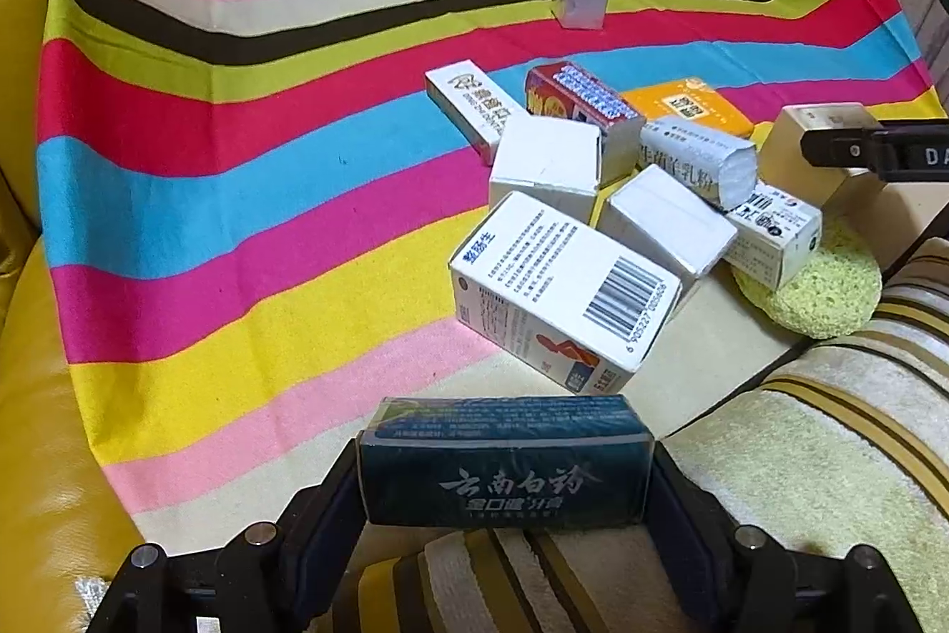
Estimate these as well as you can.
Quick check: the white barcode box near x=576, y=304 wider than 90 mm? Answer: Nope
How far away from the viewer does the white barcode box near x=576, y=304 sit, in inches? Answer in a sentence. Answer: In camera coordinates, the white barcode box near x=576, y=304 has a depth of 5.0 in.
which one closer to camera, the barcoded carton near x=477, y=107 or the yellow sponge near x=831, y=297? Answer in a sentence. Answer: Between the barcoded carton near x=477, y=107 and the yellow sponge near x=831, y=297, the one closer to the camera is the yellow sponge.
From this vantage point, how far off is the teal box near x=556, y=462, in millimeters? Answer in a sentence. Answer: The range from the camera to the teal box near x=556, y=462 is 92 mm.
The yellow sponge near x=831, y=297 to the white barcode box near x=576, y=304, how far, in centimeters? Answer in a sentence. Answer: A string stretched from the yellow sponge near x=831, y=297 to the white barcode box near x=576, y=304 would measure 11.3 cm.
